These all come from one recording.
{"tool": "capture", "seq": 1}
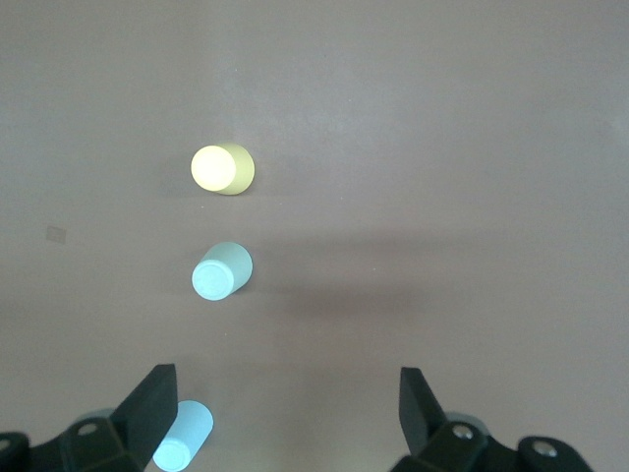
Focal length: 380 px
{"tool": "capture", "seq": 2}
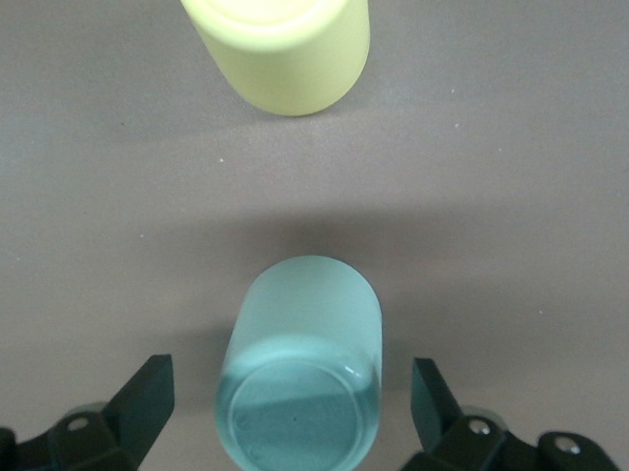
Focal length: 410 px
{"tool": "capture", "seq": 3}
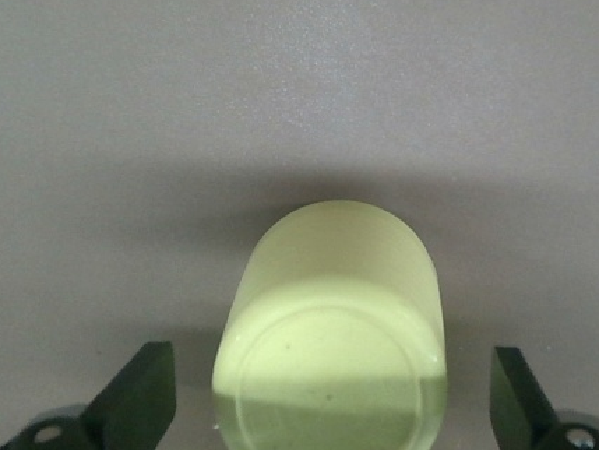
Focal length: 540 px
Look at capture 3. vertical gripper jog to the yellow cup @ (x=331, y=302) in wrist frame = 31mm up
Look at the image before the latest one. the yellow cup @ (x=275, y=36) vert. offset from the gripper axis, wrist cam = 119mm up
